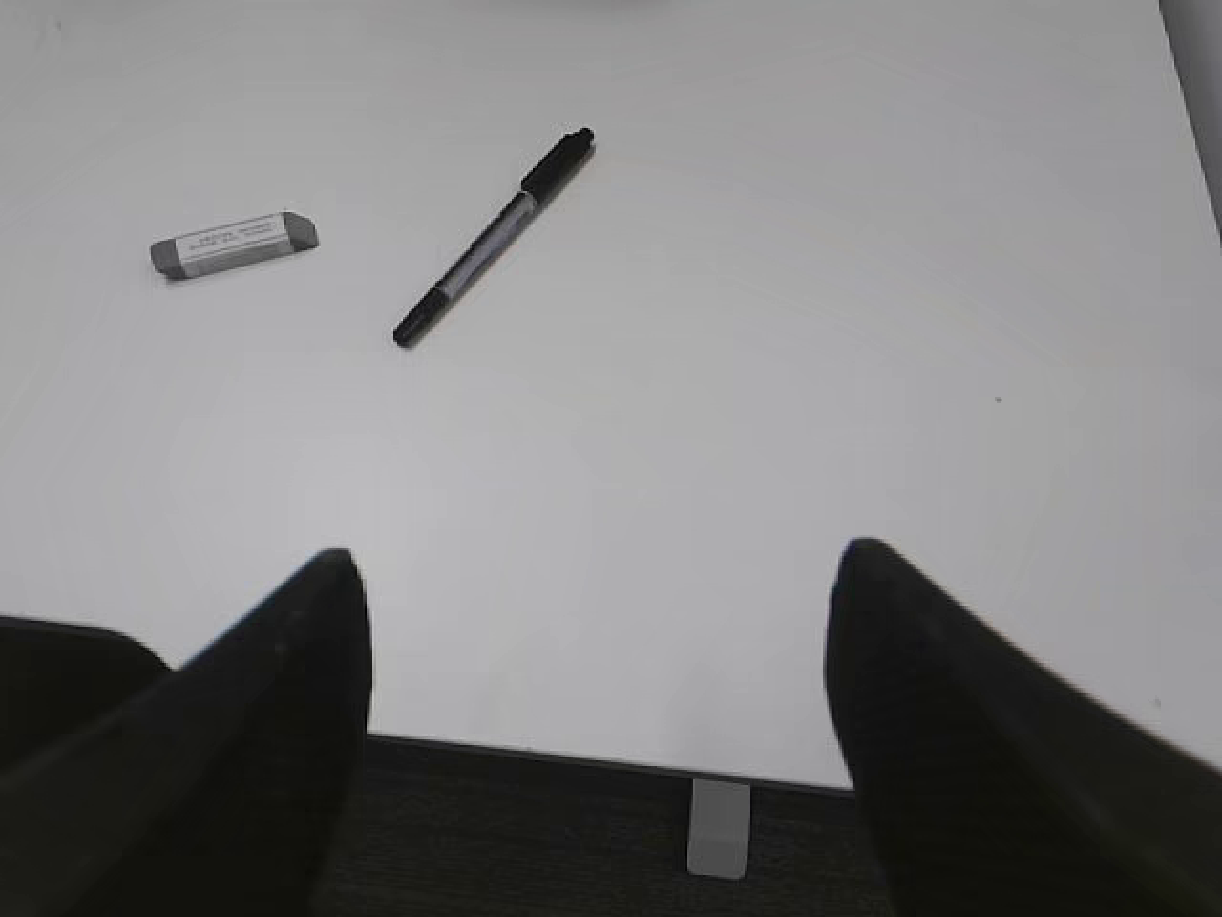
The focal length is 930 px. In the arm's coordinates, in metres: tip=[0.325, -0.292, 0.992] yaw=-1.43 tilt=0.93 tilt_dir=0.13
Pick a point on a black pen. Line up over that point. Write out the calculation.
Black pen: at (554, 170)
Going straight down, the gripper lands at: (587, 813)
Offset right in the image ~ -0.014 m
Offset up in the image ~ 0.264 m
Image right, in the arm's axes = (cos(yaw), sin(yaw)) = (cos(-1.43), sin(-1.43)) = (0.140, -0.990)
Image up, in the arm's axes = (-sin(yaw), cos(yaw)) = (0.990, 0.140)
Move = offset right * image right + offset up * image up = -0.014 * (0.140, -0.990) + 0.264 * (0.990, 0.140) = (0.259, 0.051) m
Goal = tip + move = (0.325, -0.292) + (0.259, 0.051) = (0.584, -0.241) m
Distance to move = sqrt(0.259**2 + 0.051**2) = 0.264 m
Lined up before the move (within 0.02 m)? 0.264 >= 0.02, so no
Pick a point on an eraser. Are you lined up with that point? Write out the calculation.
Eraser: at (226, 247)
Going straight down, the gripper lands at: (587, 813)
Offset right in the image ~ -0.148 m
Offset up in the image ~ 0.216 m
Image right, in the arm's axes = (cos(yaw), sin(yaw)) = (cos(-1.43), sin(-1.43)) = (0.140, -0.990)
Image up, in the arm's axes = (-sin(yaw), cos(yaw)) = (0.990, 0.140)
Move = offset right * image right + offset up * image up = -0.148 * (0.140, -0.990) + 0.216 * (0.990, 0.140) = (0.193, 0.177) m
Goal = tip + move = (0.325, -0.292) + (0.193, 0.177) = (0.518, -0.115) m
Distance to move = sqrt(0.193**2 + 0.177**2) = 0.262 m
Lined up (within 0.02 m)? 0.262 >= 0.02, so no
